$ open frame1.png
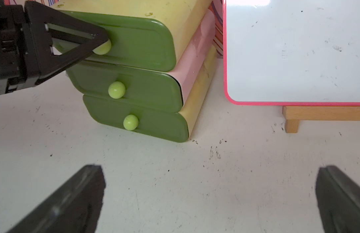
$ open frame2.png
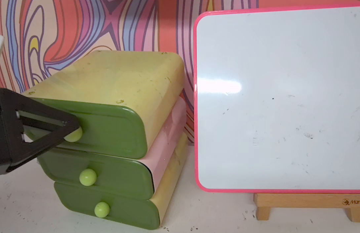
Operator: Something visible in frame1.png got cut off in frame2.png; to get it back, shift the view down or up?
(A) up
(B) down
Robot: B
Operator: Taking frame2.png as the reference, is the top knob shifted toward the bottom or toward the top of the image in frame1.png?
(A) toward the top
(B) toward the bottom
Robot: A
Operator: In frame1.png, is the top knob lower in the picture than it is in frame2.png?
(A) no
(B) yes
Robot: A
